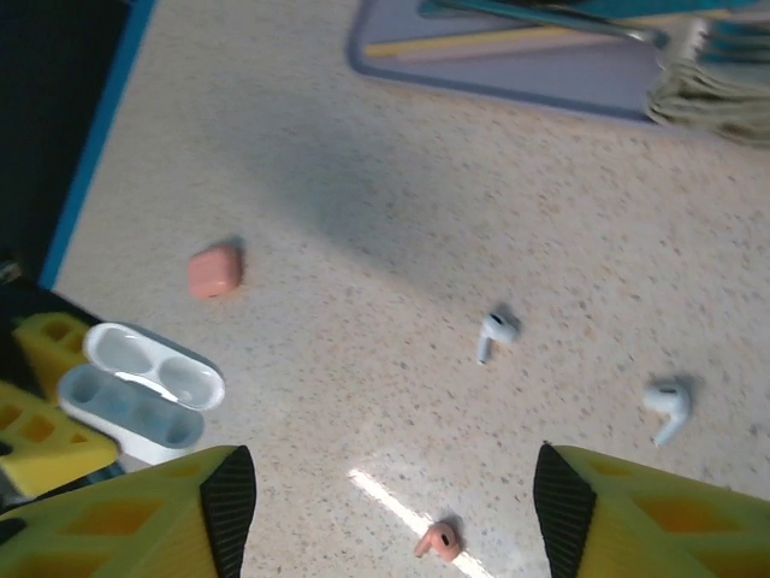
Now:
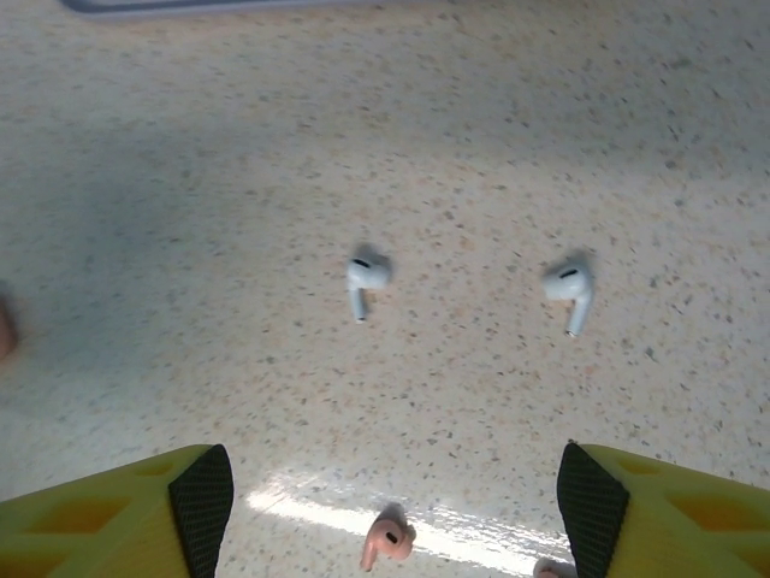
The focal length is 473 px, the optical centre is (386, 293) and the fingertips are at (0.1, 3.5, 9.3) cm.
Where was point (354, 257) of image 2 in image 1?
[492, 311]
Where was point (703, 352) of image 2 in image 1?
out of view
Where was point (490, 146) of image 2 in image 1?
[638, 259]
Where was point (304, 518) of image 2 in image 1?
[386, 495]
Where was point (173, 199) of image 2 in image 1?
[375, 220]
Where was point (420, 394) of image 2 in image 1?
[508, 439]
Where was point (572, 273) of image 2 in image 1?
[671, 392]
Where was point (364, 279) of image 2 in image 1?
[495, 332]
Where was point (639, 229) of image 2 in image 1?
[756, 377]
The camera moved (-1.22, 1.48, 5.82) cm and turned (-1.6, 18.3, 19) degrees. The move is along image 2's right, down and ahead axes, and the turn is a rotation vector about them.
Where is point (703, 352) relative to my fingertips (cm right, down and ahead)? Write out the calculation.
Same point in image 1: out of view, so can't triangulate
Depth ~ 20.6 cm
Right of the camera ~ 14.0 cm
Down from the camera ~ 2.6 cm
From the fingertips = (right, down, depth) - fingertips = (14.0, 2.6, 20.6) - (0.1, 3.5, 9.3) = (13.9, -0.9, 11.3) cm
Between the fingers? no
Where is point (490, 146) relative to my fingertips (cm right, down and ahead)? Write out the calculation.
Same point in image 1: (638, 259)
Lens distortion: small
With the camera's turn undone = (638, 259) rotated by (1.6, -18.3, -19) degrees = (447, 201)
Shift in y = 201 - 146 = 55 px
Pixels from centre = 201 - 293 = -92 px
Depth = (focal length * move down - pixels from centre * move ahead) / shift = (473 * 1.48 - (-92) * 5.82) / 55 = (700.04 - (-535.44)) / 55 = 1235.48 / 55 = 22.5 cm
Right of the camera = (x - centre x) * depth / focal length = (490 - 386) * 22.5 / 473 = 4.9 cm
Down from the camera = (y - centre y) * depth / focal length = (146 - 293) * 22.5 / 473 = -7.0 cm
From the fingertips = (right, down, depth) - fingertips = (4.9, -7.0, 22.5) - (0.1, 3.5, 9.3) = (4.8, -10.5, 13.2) cm
Between the fingers? no
